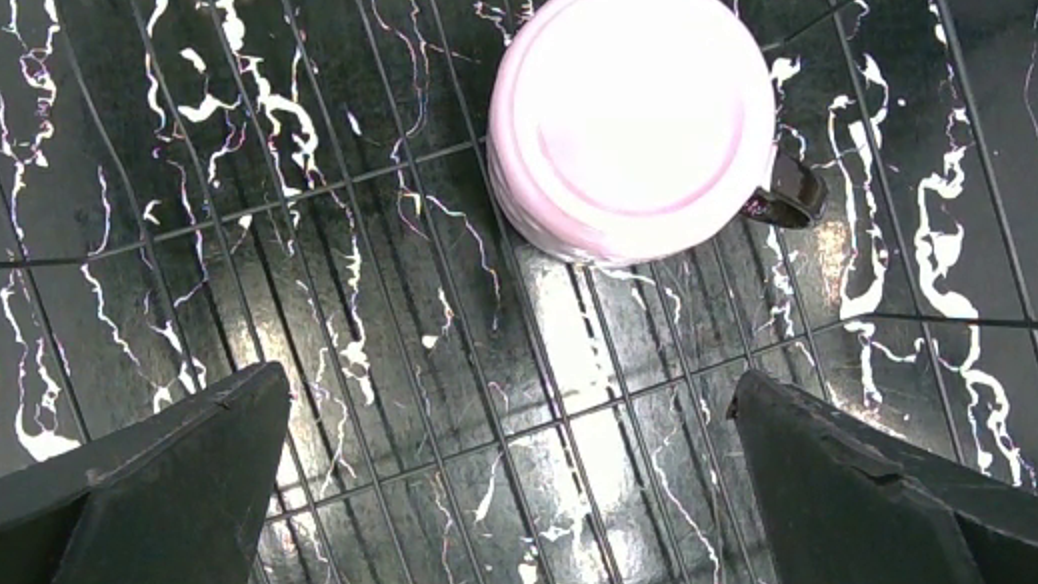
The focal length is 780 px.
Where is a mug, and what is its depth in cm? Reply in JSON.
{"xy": [631, 139], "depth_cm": 22.3}
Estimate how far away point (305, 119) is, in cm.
32.1
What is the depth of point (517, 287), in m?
0.331
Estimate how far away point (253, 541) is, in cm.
13.1
